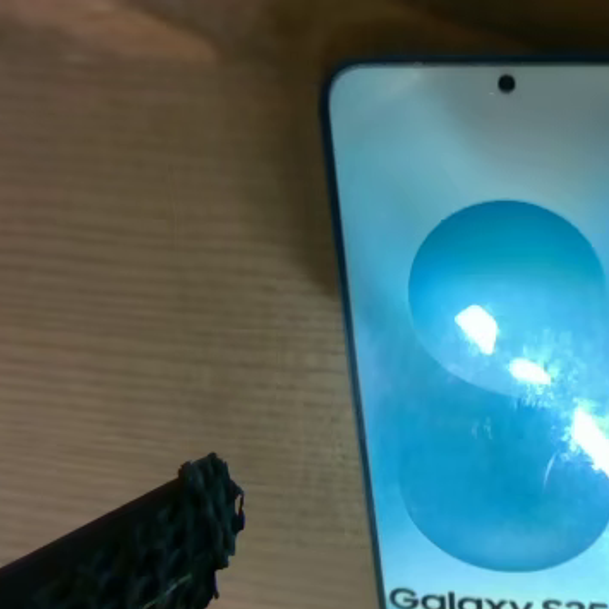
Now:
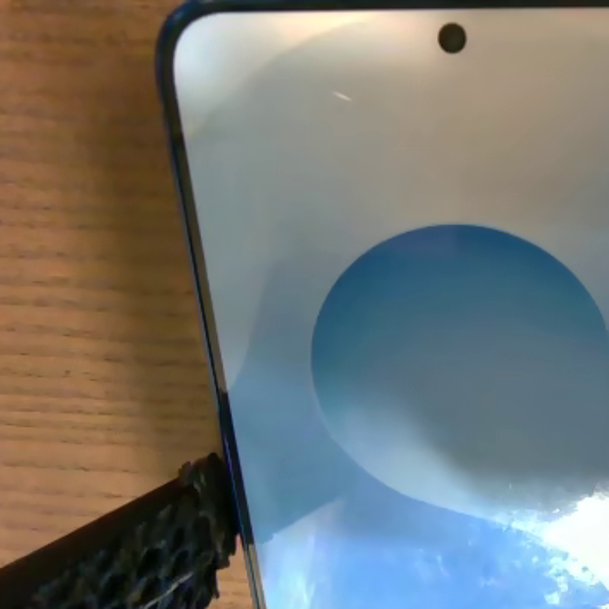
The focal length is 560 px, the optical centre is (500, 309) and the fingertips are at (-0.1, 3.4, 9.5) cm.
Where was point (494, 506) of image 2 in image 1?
[525, 389]
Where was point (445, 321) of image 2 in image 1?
[496, 262]
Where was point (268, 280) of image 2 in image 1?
[383, 233]
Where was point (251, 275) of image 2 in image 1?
[373, 231]
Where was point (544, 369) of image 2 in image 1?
[560, 295]
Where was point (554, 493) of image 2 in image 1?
[565, 380]
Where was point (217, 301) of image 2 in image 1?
[348, 252]
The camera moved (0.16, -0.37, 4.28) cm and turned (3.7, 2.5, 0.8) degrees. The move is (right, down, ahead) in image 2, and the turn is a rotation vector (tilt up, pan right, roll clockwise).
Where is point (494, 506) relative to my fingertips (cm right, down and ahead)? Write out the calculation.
Match in image 1: (525, 389)
Lens distortion: small
Corrected for the turn = (525, 389) rotated by (-3.7, -2.5, -0.8) degrees = (502, 426)
Shift in y = 426 - 506 = -80 px
Pixels from centre = 426 - 309 = 117 px
Depth = (focal length * move down - pixels from centre * move ahead) / shift = (560 * (-0.37) - 117 * 4.28) / (-80) = (-207.2 - 500.76) / (-80) = -707.96 / (-80) = 8.8 cm
Right of the camera = (x - centre x) * depth / focal length = (494 - 500) * 8.8 / 560 = -0.1 cm
Down from the camera = (y - centre y) * depth / focal length = (506 - 309) * 8.8 / 560 = 3.1 cm
Offset = (right, down, depth) - fingertips = (-0.1, 3.1, 8.8) - (-0.1, 3.4, 9.5) = (0.0, -0.3, -0.7) cm
Would the fingertips close on that exact spot? yes
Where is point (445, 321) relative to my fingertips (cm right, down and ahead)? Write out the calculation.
Match in image 1: (496, 262)
Lens distortion: small
Corrected for the turn = (496, 262) rotated by (-3.7, -2.5, -0.8) degrees = (471, 298)
Shift in x = 471 - 445 = 26 px
Pixels from centre = 471 - 500 = -29 px
Depth = (focal length * move right - pixels from centre * move ahead) / shift = (560 * 0.16 - (-29) * 4.28) / 26 = (89.6 - (-124.12)) / 26 = 213.72 / 26 = 8.2 cm
Right of the camera = (x - centre x) * depth / focal length = (445 - 500) * 8.2 / 560 = -0.8 cm
Down from the camera = (y - centre y) * depth / focal length = (321 - 309) * 8.2 / 560 = 0.2 cm
Offset = (right, down, depth) - fingertips = (-0.8, 0.2, 8.2) - (-0.1, 3.4, 9.5) = (-0.7, -3.2, -1.3) cm
Would the fingertips close on that exact spot? no
